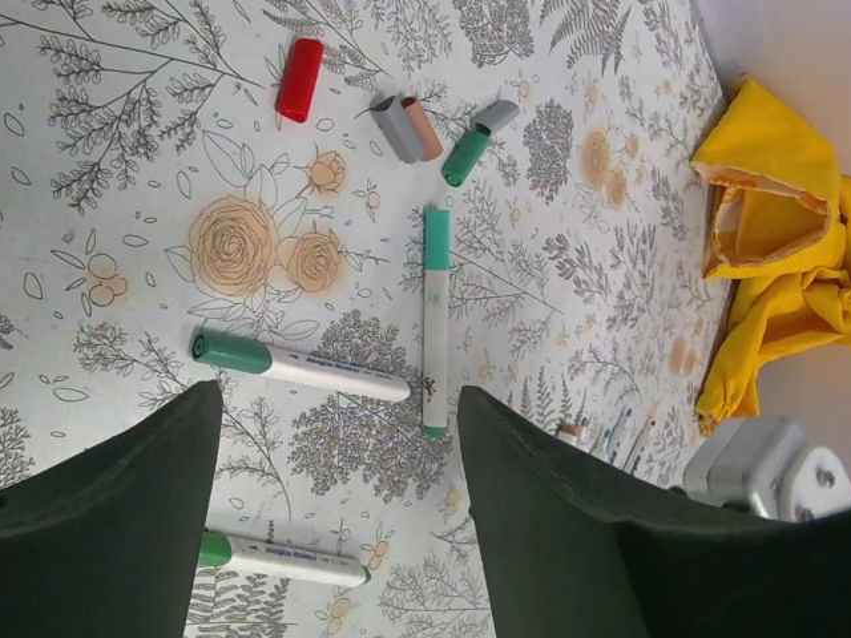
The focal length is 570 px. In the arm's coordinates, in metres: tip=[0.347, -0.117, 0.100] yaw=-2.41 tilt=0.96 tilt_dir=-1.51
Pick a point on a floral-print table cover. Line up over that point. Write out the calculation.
Floral-print table cover: at (64, 202)
Going straight down, the gripper lands at: (183, 340)
Error right in the picture ≈ -0.039 m
Error up in the picture ≈ 0.051 m
Picture right, in the arm's axes = (cos(yaw), sin(yaw)) = (cos(-2.41), sin(-2.41)) = (-0.744, -0.668)
Picture up, in the arm's axes = (-sin(yaw), cos(yaw)) = (0.668, -0.744)
Move = error right · picture right + error up · picture up = -0.039 · (-0.744, -0.668) + 0.051 · (0.668, -0.744) = (0.063, -0.012) m
Goal = tip + move = (0.347, -0.117) + (0.063, -0.012) = (0.410, -0.129) m
Length of the move = √(0.063² + (-0.012)²) = 0.064 m
Already lined up (within 0.02 m)? 0.064 ≥ 0.02, so no
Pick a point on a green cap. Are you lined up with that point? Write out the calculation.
Green cap: at (221, 351)
Going straight down, the gripper lands at: (183, 340)
Error right in the picture ≈ 0.011 m
Error up in the picture ≈ -0.004 m
Picture right, in the arm's axes = (cos(yaw), sin(yaw)) = (cos(-2.41), sin(-2.41)) = (-0.744, -0.668)
Picture up, in the arm's axes = (-sin(yaw), cos(yaw)) = (0.668, -0.744)
Move = error right · picture right + error up · picture up = 0.011 · (-0.744, -0.668) + (-0.004) · (0.668, -0.744) = (-0.011, -0.004) m
Goal = tip + move = (0.347, -0.117) + (-0.011, -0.004) = (0.336, -0.121) m
Length of the move = √((-0.011)² + (-0.004)²) = 0.012 m
Lined up (within 0.02 m)? 0.012 < 0.02, so yes
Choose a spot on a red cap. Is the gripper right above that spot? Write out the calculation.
Red cap: at (299, 79)
Going straight down, the gripper lands at: (183, 340)
Error right in the picture ≈ 0.049 m
Error up in the picture ≈ 0.101 m
Picture right, in the arm's axes = (cos(yaw), sin(yaw)) = (cos(-2.41), sin(-2.41)) = (-0.744, -0.668)
Picture up, in the arm's axes = (-sin(yaw), cos(yaw)) = (0.668, -0.744)
Move = error right · picture right + error up · picture up = 0.049 · (-0.744, -0.668) + 0.101 · (0.668, -0.744) = (0.031, -0.108) m
Goal = tip + move = (0.347, -0.117) + (0.031, -0.108) = (0.378, -0.225) m
Length of the move = √(0.031² + (-0.108)²) = 0.112 m
Lined up (within 0.02 m)? 0.112 ≥ 0.02, so no
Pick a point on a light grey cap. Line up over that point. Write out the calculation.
Light grey cap: at (388, 113)
Going straight down, the gripper lands at: (183, 340)
Error right in the picture ≈ 0.100 m
Error up in the picture ≈ 0.093 m
Picture right, in the arm's axes = (cos(yaw), sin(yaw)) = (cos(-2.41), sin(-2.41)) = (-0.744, -0.668)
Picture up, in the arm's axes = (-sin(yaw), cos(yaw)) = (0.668, -0.744)
Move = error right · picture right + error up · picture up = 0.100 · (-0.744, -0.668) + 0.093 · (0.668, -0.744) = (-0.012, -0.136) m
Goal = tip + move = (0.347, -0.117) + (-0.012, -0.136) = (0.335, -0.253) m
Length of the move = √((-0.012)² + (-0.136)²) = 0.137 m
Already lined up (within 0.02 m)? 0.137 ≥ 0.02, so no
